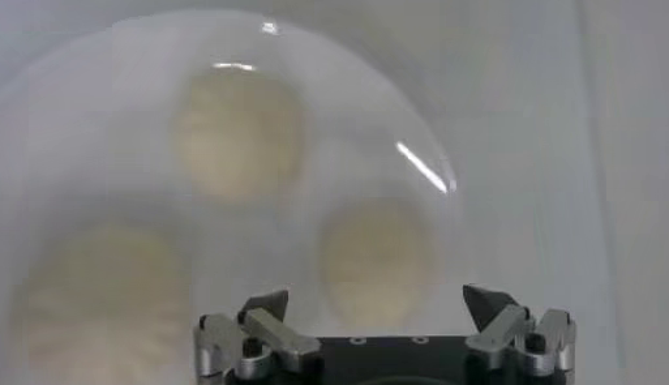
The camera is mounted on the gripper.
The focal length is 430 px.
Input: Compare the spot at pixel [188, 137] with the spot at pixel [601, 123]: which one is closer to the camera?
a: the spot at pixel [601, 123]
b: the spot at pixel [188, 137]
Output: b: the spot at pixel [188, 137]
Input: How much is the distance from the spot at pixel [394, 326] to the spot at pixel [466, 88]?
a: 21.2 cm
b: 11.0 cm
Output: a: 21.2 cm
Input: camera-to-spot at pixel [394, 326] minus camera-to-spot at pixel [5, 283]?
a: 21.0 cm
b: 33.1 cm
c: 13.3 cm
d: 8.4 cm
Output: d: 8.4 cm
Input: how far behind the spot at pixel [466, 88], depth-wise, is the spot at pixel [595, 118]?
a: 6.0 cm
b: 9.1 cm
Output: a: 6.0 cm
Input: How far into the scene is the spot at pixel [547, 20], counting from the camera?
a: 42.5 cm
b: 93.4 cm
Output: a: 42.5 cm
